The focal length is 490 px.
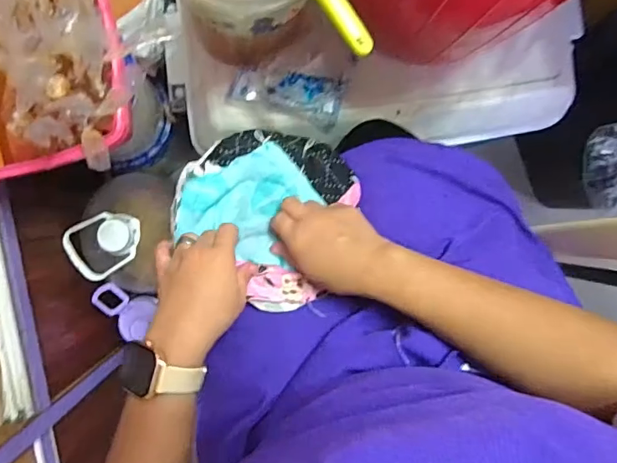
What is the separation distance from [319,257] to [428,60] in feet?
0.896

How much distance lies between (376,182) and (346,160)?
4.1cm

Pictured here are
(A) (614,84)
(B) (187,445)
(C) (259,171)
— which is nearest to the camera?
(B) (187,445)

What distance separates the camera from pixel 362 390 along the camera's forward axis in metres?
0.342

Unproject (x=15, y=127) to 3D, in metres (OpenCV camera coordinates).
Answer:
(-0.220, -0.078, 0.349)

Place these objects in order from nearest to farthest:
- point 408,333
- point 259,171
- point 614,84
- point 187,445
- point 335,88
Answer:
1. point 187,445
2. point 408,333
3. point 259,171
4. point 335,88
5. point 614,84

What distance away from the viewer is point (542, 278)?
445 millimetres

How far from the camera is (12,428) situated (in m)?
0.490

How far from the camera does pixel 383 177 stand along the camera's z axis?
0.496 m

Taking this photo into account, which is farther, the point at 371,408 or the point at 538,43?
the point at 538,43

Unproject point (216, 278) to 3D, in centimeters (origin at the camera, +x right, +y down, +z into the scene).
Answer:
(-7.9, 4.0, 41.7)

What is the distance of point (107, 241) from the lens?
58.8cm

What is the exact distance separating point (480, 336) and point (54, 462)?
0.461 meters

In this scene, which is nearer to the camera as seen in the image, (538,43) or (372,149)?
(372,149)

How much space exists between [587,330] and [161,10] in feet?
2.022

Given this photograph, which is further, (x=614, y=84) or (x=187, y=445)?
(x=614, y=84)

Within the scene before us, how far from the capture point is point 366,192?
0.496 m

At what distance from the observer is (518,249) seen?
448 mm

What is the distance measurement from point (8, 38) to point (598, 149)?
0.670m

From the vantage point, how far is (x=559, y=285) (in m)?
0.448

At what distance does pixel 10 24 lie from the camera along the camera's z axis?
1.104ft

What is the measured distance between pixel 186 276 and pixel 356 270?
0.471 feet

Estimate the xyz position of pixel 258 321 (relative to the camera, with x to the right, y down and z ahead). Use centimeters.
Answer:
(-4.9, 8.6, 46.9)
